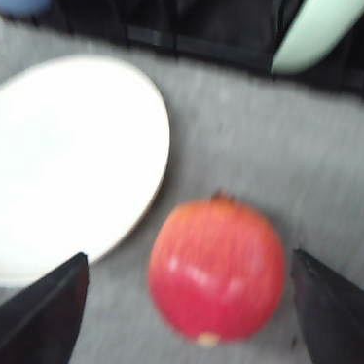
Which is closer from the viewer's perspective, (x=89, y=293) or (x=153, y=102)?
(x=89, y=293)

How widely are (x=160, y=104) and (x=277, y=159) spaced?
99mm

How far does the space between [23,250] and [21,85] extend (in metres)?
0.152

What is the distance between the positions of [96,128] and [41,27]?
16.2 cm

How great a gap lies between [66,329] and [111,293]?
205mm

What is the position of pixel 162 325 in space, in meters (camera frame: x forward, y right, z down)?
(0.288, -0.012, 0.092)

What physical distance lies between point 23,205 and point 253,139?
192 mm

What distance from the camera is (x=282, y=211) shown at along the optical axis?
0.300 meters

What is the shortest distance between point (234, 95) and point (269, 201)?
0.328ft

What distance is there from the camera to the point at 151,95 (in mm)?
347

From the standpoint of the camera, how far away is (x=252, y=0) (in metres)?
0.394

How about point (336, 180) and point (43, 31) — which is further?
point (43, 31)

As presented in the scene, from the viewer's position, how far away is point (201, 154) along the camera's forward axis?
1.112 feet

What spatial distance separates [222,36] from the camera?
15.10 inches

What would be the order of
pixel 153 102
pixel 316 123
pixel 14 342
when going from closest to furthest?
1. pixel 14 342
2. pixel 316 123
3. pixel 153 102

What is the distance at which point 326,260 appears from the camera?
0.912ft

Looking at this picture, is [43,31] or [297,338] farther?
[43,31]

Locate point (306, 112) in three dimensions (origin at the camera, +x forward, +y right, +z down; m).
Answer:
(0.330, 0.094, -0.053)

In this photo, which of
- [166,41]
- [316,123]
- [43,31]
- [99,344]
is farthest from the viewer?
[43,31]

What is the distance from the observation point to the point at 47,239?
339 mm

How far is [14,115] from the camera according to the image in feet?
1.305

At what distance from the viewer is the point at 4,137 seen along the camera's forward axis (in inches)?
15.59

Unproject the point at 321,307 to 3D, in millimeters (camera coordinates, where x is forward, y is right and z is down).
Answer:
(102, 32, 28)
